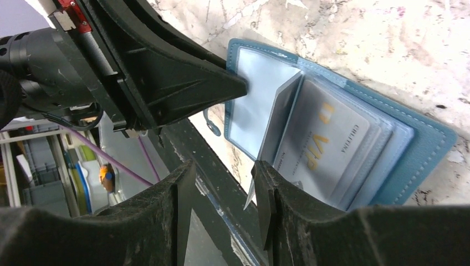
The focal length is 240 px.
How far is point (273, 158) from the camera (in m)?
0.194
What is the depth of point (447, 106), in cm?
11.3
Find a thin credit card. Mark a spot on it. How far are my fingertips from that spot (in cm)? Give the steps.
Where the fingertips would meet: pixel (225, 164), depth ≈ 14.9 cm
Thin credit card: pixel (327, 128), depth ≈ 15.5 cm
Forward = object depth - fingertip depth = 15.5 - 14.9 = 0.6 cm
Right of the fingertips ≈ 6.5 cm
Down from the fingertips ≈ -2.2 cm
Distance = √(forward² + right² + down²) = √(0.6² + 6.5² + (-2.2)²) = 6.9 cm
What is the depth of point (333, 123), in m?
0.151
